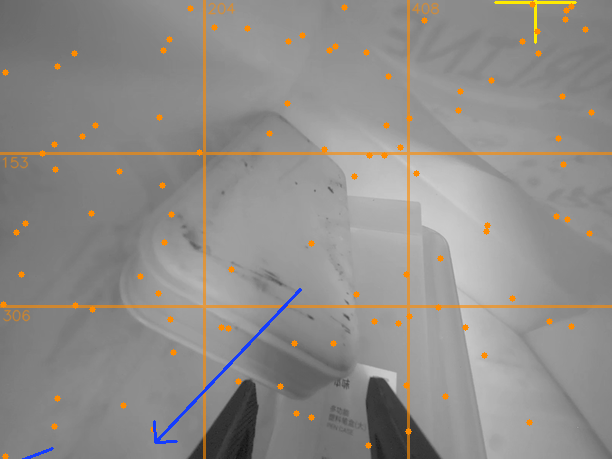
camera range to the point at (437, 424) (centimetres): 12
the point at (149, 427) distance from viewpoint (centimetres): 12
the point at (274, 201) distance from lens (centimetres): 13
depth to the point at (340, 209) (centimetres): 17
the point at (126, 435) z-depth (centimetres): 12
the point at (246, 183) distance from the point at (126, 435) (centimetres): 12
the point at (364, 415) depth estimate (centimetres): 11
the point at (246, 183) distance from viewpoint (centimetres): 13
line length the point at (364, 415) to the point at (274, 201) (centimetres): 10
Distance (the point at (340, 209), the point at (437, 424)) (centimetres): 12
